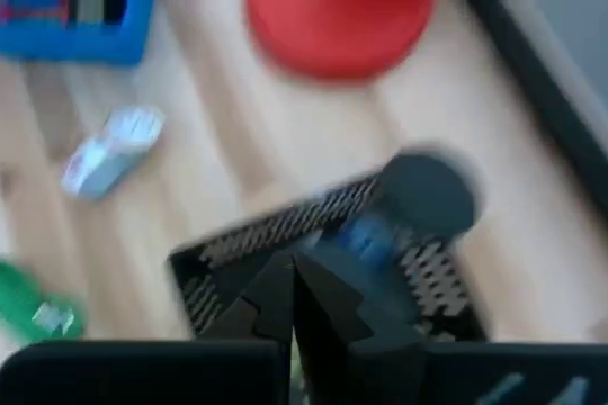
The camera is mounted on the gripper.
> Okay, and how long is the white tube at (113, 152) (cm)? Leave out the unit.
8.6
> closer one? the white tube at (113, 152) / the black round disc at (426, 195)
black round disc
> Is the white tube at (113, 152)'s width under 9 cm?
Yes.
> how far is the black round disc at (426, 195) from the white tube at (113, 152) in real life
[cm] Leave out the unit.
20.1
